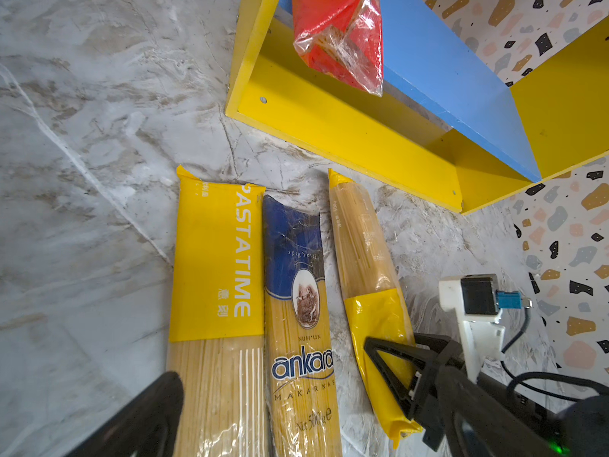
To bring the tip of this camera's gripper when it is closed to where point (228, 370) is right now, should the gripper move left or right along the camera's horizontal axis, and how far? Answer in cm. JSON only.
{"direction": "left", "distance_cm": 6.4}

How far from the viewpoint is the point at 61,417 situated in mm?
172

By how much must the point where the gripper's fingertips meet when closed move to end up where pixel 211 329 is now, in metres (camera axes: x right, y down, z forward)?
(-0.078, 0.022, 0.118)

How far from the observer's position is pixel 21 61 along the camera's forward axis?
234 mm

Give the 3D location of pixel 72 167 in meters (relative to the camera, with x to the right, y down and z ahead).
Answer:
(-0.195, -0.047, 0.225)

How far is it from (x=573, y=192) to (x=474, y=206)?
0.366 meters

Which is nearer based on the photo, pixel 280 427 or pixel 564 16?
pixel 280 427

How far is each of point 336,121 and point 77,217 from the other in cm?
33.5

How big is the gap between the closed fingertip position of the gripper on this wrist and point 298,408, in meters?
0.155

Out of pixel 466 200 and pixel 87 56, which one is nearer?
pixel 87 56

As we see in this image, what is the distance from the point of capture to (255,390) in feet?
0.698

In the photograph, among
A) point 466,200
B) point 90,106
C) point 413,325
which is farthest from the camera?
point 466,200

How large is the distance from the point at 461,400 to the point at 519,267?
0.724 metres

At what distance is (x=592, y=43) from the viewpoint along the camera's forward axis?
40.9cm

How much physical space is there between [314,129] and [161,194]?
0.222 m

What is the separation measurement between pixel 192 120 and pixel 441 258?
1.433ft

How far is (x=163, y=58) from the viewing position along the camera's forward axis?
0.304 meters

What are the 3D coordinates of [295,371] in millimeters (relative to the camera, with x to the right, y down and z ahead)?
(-7, 120, 225)

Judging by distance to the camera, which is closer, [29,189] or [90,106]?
[29,189]

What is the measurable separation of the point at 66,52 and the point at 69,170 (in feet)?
0.378

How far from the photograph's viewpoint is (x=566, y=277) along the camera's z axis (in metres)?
0.622

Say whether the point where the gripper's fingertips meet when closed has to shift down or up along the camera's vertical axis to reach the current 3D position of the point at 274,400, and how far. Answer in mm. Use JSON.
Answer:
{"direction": "down", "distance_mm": 83}

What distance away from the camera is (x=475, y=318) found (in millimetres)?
221

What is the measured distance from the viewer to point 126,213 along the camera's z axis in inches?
9.17

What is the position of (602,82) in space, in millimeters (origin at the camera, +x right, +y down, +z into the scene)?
(454, -208, 388)

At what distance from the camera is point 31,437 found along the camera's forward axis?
16.3 centimetres

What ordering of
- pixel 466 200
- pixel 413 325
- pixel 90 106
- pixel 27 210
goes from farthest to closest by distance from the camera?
pixel 466 200
pixel 413 325
pixel 90 106
pixel 27 210
